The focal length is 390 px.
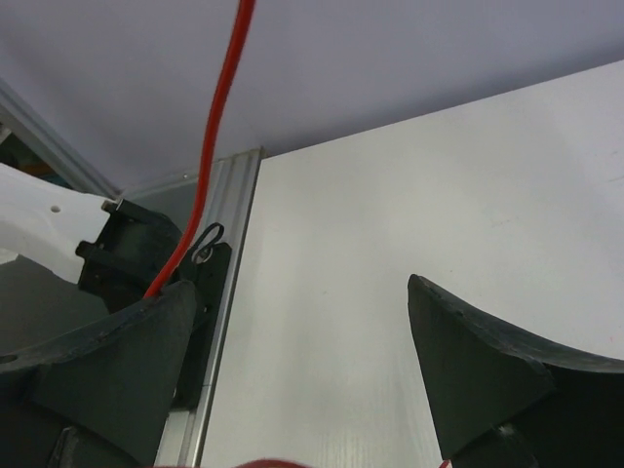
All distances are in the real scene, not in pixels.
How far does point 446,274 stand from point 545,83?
0.300 meters

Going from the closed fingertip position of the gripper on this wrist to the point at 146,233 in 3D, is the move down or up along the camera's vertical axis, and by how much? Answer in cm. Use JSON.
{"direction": "up", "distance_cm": 2.2}

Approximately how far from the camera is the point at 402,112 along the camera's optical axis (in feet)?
1.785

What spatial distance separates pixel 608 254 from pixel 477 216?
11.1 centimetres

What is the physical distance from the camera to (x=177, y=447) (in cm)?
33.7

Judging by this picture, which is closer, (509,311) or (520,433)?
(520,433)

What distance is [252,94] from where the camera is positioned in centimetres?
54.1

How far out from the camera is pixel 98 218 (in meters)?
0.313

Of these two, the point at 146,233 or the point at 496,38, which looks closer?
the point at 146,233

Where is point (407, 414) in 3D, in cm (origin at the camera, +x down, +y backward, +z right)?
(13.6, -29.2, 7.1)

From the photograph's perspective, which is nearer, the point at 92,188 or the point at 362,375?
the point at 362,375

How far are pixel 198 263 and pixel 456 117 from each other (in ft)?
1.217

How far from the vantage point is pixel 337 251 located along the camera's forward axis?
1.373ft

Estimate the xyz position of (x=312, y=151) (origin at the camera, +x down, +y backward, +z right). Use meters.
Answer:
(-0.121, -0.550, -0.002)

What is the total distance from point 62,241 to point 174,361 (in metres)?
0.229

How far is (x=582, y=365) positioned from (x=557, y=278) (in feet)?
0.979

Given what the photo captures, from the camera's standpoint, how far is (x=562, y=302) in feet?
0.996

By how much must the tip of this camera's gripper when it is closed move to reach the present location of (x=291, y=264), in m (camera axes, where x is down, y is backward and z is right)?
(0.012, -0.281, -0.020)

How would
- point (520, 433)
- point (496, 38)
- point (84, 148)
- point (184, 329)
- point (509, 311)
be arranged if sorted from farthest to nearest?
point (84, 148) → point (496, 38) → point (509, 311) → point (184, 329) → point (520, 433)

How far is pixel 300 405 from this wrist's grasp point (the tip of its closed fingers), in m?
0.216

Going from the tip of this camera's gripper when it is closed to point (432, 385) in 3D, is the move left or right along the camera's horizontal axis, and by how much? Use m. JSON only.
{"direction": "right", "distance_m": 0.042}

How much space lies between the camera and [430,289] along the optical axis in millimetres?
123

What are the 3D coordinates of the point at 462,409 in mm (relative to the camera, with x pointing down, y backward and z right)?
(43, -95, 37)

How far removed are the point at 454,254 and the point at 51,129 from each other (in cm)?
60.5

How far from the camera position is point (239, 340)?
1.279 ft

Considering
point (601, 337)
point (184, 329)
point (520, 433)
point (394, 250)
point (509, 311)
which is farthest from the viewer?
point (394, 250)

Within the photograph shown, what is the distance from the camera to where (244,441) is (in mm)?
324
